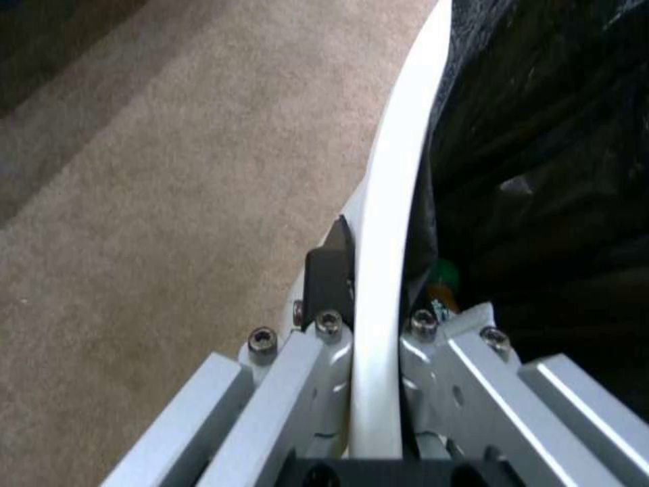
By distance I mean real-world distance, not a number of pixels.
As the crow flies, the spot at pixel (53, 166) to the spot at pixel (221, 200) is 24 cm.
The spot at pixel (80, 205) has a depth from the camera of 47 cm.
The distance from the camera to the spot at pixel (36, 111) comes out to 51 cm.
Of the spot at pixel (53, 166) and the spot at pixel (38, 358), the camera is closer to the spot at pixel (38, 358).
Looking through the camera, the spot at pixel (221, 200) is about 51 cm away.
In camera coordinates, the spot at pixel (203, 258) has a depth of 47 cm.
